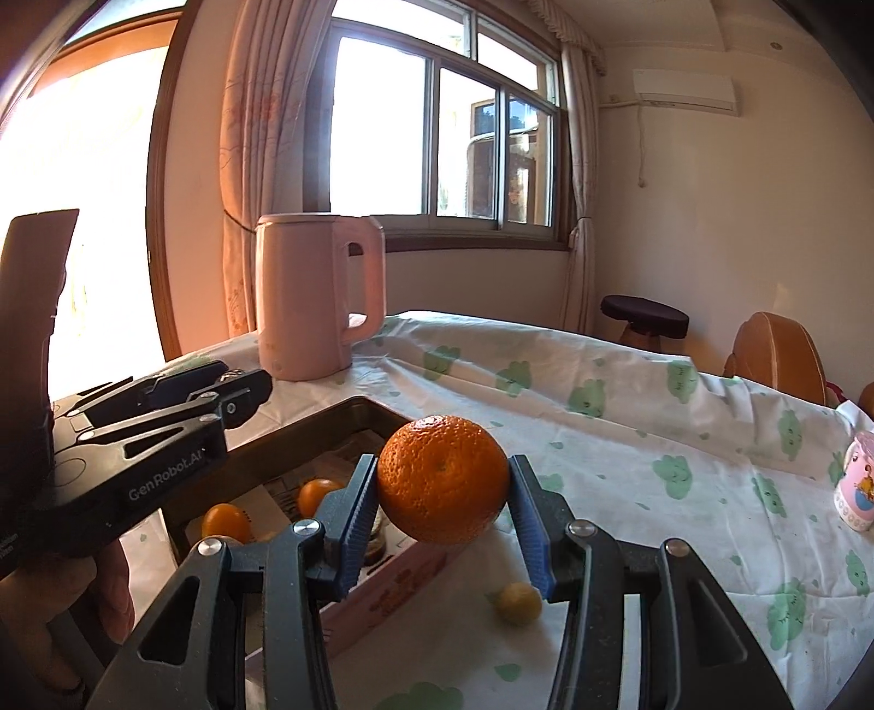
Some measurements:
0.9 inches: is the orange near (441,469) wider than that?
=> Yes
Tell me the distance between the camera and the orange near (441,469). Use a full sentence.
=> Measured from the camera, the orange near (441,469) is 3.9 inches away.
